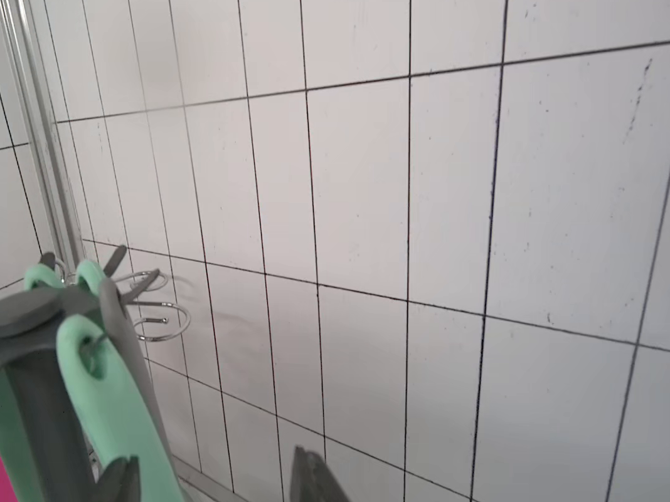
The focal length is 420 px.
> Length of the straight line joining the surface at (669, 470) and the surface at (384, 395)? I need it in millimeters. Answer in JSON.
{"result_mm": 172}
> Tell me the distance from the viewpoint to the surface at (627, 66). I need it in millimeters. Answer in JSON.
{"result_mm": 268}
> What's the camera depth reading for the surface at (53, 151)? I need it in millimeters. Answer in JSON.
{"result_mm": 487}
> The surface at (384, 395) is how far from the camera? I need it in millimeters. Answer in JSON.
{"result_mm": 406}
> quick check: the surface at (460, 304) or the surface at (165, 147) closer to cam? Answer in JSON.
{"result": "surface at (460, 304)"}
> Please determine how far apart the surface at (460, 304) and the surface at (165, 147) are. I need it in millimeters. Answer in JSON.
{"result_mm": 308}
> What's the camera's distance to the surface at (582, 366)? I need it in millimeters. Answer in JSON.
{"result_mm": 331}
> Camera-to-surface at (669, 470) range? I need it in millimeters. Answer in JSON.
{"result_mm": 331}
